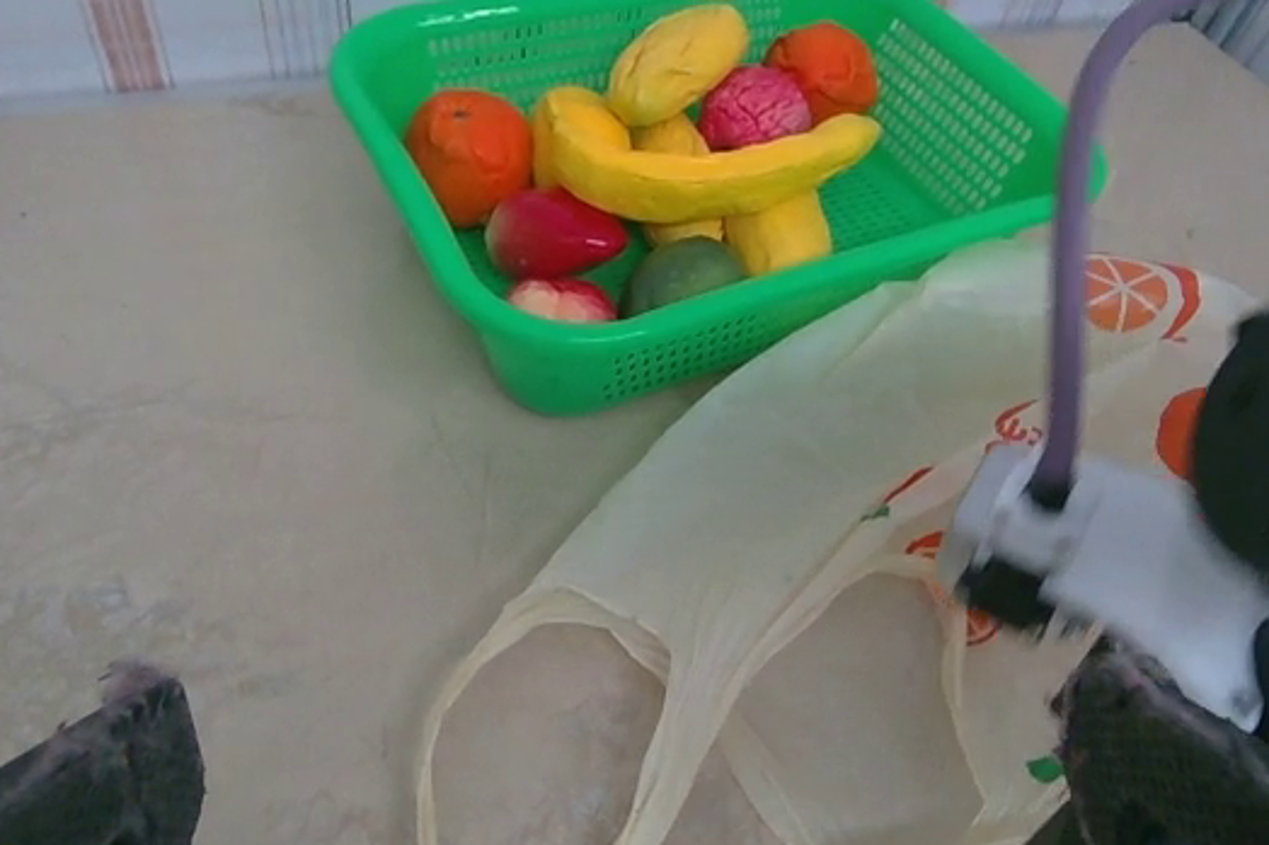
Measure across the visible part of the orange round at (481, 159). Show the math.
Actual span ≈ 6.5 cm
Opposite edges: (440, 93), (504, 196)
Span in the image = √((504 − 440)² + (196 − 93)²) = 121 px
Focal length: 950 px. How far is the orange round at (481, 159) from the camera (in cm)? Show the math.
Distance = focal length × actual span / span in the image = 950 × 6.5 / 121 = 51.0 cm
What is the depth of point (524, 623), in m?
0.40
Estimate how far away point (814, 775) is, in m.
0.37
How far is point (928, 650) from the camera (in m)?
0.41
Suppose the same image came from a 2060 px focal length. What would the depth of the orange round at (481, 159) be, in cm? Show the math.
Distance = focal length × actual span / span in the image = 2060 × 6.5 / 121 = 110.7 cm
